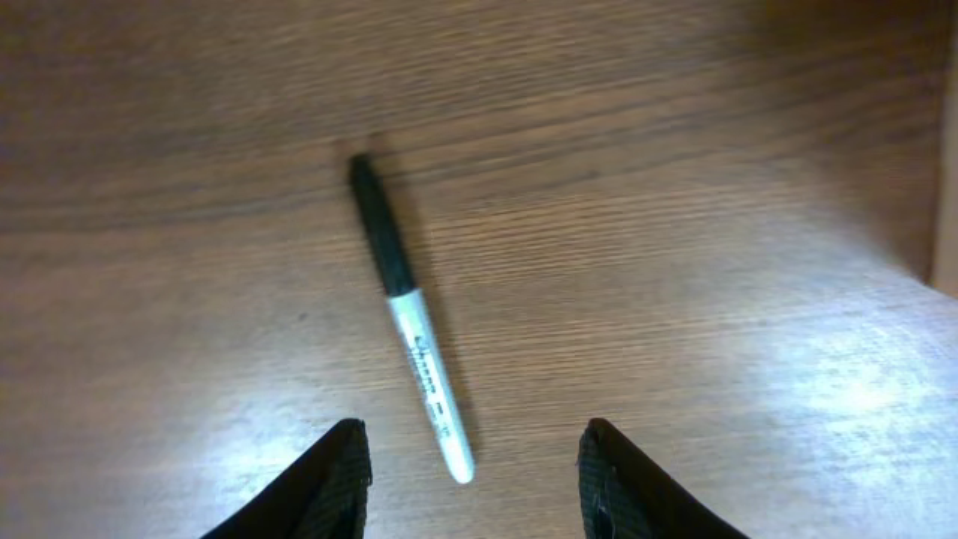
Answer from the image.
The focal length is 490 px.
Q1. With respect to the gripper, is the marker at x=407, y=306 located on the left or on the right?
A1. Left

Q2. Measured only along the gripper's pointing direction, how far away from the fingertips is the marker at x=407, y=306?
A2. 82 mm

